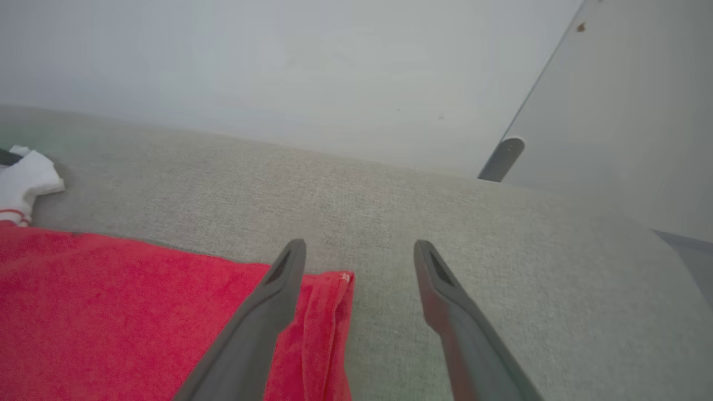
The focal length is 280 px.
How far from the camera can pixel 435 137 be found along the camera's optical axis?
461 millimetres

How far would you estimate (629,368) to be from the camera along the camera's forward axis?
0.19 metres

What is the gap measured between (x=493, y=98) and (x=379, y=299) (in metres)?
0.34

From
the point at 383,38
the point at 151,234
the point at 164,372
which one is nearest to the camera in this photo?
the point at 164,372

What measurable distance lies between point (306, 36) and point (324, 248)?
300 mm

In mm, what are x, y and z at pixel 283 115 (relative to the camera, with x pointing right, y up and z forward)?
(-123, 144, 475)

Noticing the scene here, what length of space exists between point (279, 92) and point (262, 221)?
28.9 cm

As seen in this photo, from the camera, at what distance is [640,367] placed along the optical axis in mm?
188

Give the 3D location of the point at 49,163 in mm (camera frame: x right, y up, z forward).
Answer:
(-291, 33, 250)

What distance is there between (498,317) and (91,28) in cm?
65.5

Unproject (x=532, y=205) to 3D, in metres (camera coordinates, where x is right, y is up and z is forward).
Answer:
(0.179, -0.007, 0.276)

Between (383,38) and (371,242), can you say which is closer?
(371,242)

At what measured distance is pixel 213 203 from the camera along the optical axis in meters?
0.24

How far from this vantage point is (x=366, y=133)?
1.562ft

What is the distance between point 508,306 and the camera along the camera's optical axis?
20.6cm

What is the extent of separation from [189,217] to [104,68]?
43.9 centimetres

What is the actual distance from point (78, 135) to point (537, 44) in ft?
1.75

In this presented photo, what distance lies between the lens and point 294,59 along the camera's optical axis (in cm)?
39.6

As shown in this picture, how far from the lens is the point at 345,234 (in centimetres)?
23.0

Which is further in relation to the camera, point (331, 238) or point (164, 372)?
point (331, 238)

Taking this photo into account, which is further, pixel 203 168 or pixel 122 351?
pixel 203 168

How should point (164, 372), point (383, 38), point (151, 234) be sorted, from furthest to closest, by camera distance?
point (383, 38) → point (151, 234) → point (164, 372)

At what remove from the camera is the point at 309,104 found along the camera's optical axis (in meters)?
0.45
